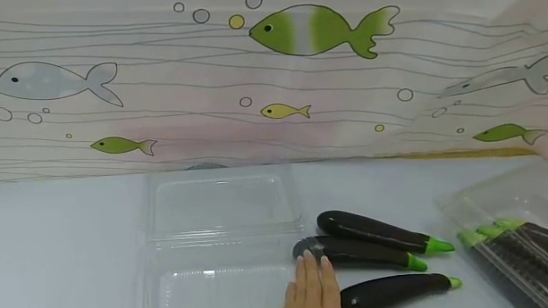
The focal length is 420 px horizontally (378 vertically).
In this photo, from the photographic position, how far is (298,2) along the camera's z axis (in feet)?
1.702

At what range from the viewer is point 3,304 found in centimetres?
46.2

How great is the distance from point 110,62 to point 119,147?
0.160 meters

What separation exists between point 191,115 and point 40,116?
21.7 centimetres

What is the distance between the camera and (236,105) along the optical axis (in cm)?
60.2

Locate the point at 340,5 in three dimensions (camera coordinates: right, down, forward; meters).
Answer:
(0.071, -0.188, 0.535)

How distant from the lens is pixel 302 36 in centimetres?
55.1

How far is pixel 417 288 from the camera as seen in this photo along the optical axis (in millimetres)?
537

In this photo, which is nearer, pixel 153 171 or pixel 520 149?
pixel 153 171

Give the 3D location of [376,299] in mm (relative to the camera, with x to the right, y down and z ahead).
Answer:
(119, 192, 514)

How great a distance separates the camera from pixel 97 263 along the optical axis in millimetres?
521

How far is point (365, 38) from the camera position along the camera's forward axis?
1.881ft

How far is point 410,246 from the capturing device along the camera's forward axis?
0.573 meters

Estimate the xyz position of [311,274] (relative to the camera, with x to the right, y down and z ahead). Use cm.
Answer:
(4.2, 15.2, 47.8)

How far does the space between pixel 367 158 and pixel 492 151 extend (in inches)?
8.02

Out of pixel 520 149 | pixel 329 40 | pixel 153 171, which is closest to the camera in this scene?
pixel 329 40

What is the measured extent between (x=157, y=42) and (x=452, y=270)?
1.601 ft

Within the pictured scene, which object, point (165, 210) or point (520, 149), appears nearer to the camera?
point (165, 210)

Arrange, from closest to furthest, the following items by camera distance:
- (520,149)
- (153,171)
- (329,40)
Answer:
(329,40) → (153,171) → (520,149)

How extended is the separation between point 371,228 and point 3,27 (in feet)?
1.763

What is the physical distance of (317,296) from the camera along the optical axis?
1.484 ft

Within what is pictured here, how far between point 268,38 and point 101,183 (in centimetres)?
34.9
